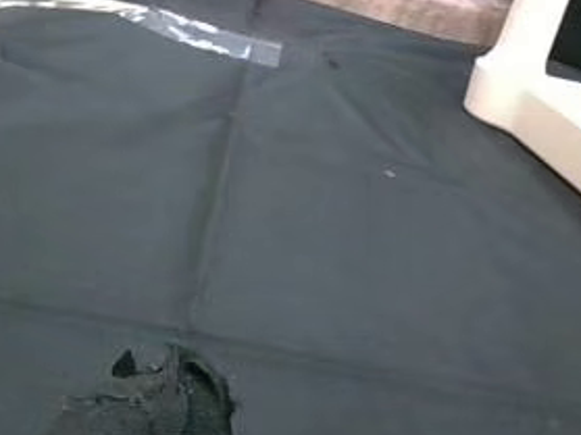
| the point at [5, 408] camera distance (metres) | 0.232 |
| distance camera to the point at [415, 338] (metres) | 0.297 |
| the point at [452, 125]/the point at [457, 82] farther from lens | point at [457, 82] |
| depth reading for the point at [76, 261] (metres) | 0.301 |
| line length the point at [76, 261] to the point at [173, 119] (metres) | 0.140 |
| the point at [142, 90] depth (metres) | 0.447 |
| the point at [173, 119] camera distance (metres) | 0.425 |
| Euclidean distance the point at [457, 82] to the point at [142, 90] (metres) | 0.279 |
